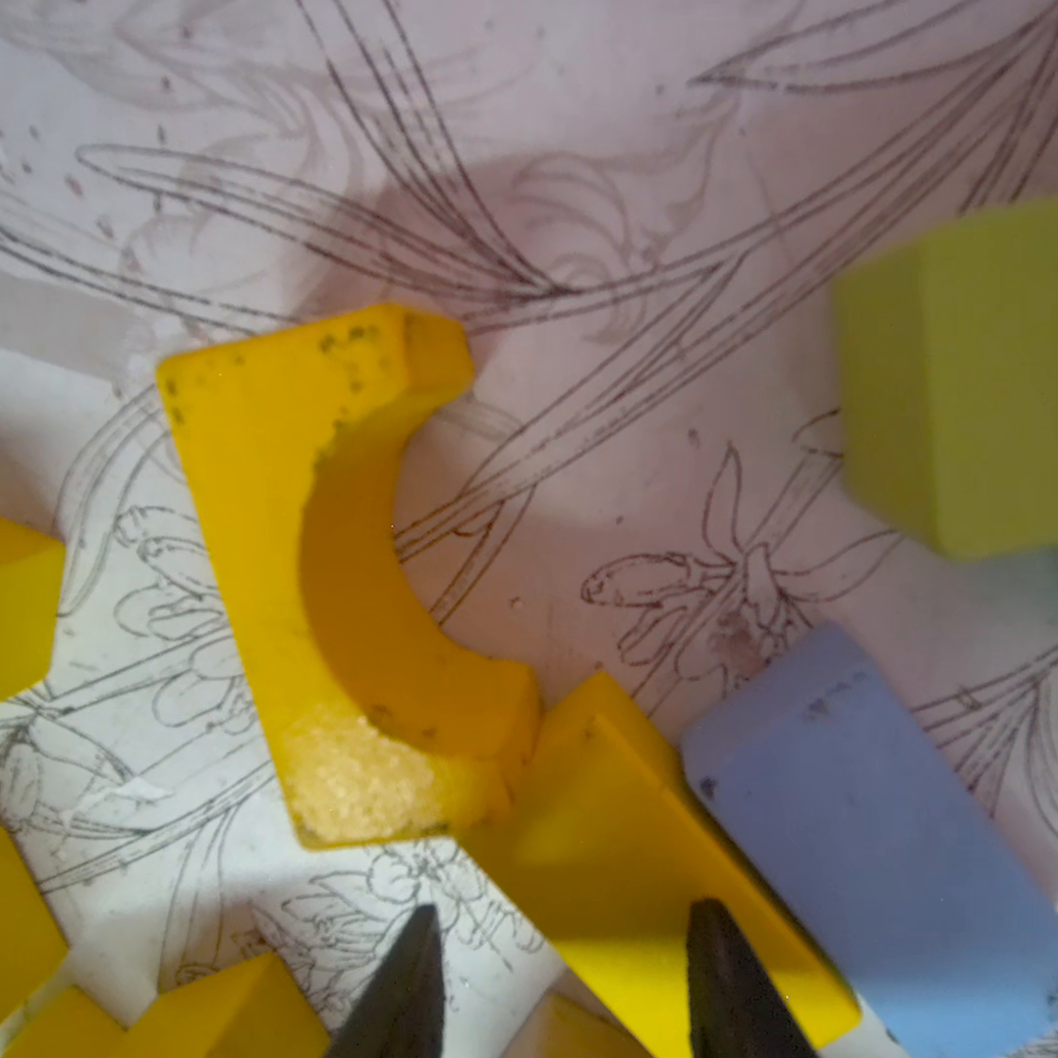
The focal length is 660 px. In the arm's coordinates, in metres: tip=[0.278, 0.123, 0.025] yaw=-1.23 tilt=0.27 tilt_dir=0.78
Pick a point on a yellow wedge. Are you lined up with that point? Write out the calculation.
Yellow wedge: at (656, 867)
Where the gripper would land: (569, 926)
Gap right in the picture: about 0.012 m
Gap up in the picture: about 0.011 m
Picture right, in the arm's axes = (cos(yaw), sin(yaw)) = (cos(-1.23), sin(-1.23)) = (0.334, -0.942)
Picture up, in the arm's axes = (-sin(yaw), cos(yaw)) = (0.942, 0.334)
Move = gap right * picture right + gap up * picture up = 0.012 * (0.334, -0.942) + 0.011 * (0.942, 0.334) = (0.014, -0.008) m
New position = tip + move = (0.278, 0.123) + (0.014, -0.008) = (0.292, 0.115) m
Length of the move = sqrt(0.014^2 + (-0.008)^2) = 0.016 m
Lined up (within 0.02 m)? 0.016 < 0.02, so yes
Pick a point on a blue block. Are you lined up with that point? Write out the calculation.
Blue block: at (893, 857)
Where the gripper would land: (569, 926)
Gap right in the picture: about 0.044 m
Gap up in the picture: about 0.014 m
Picture right, in the arm's axes = (cos(yaw), sin(yaw)) = (cos(-1.23), sin(-1.23)) = (0.334, -0.942)
Picture up, in the arm's axes = (-sin(yaw), cos(yaw)) = (0.942, 0.334)
Move = gap right * picture right + gap up * picture up = 0.044 * (0.334, -0.942) + 0.014 * (0.942, 0.334) = (0.028, -0.037) m
New position = tip + move = (0.278, 0.123) + (0.028, -0.037) = (0.306, 0.086) m
Length of the move = sqrt(0.028^2 + (-0.037)^2) = 0.046 m
Lined up (within 0.02 m)? 0.046 >= 0.02, so no
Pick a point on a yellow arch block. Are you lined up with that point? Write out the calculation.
Yellow arch block: at (341, 583)
Where the gripper would land: (569, 926)
Gap right in the picture: about -0.029 m
Gap up in the picture: about 0.050 m
Picture right, in the arm's axes = (cos(yaw), sin(yaw)) = (cos(-1.23), sin(-1.23)) = (0.334, -0.942)
Picture up, in the arm's axes = (-sin(yaw), cos(yaw)) = (0.942, 0.334)
Move = gap right * picture right + gap up * picture up = -0.029 * (0.334, -0.942) + 0.050 * (0.942, 0.334) = (0.037, 0.044) m
New position = tip + move = (0.278, 0.123) + (0.037, 0.044) = (0.315, 0.167) m
Length of the move = sqrt(0.037^2 + 0.044^2) = 0.057 m
Lined up (within 0.02 m)? 0.057 >= 0.02, so no
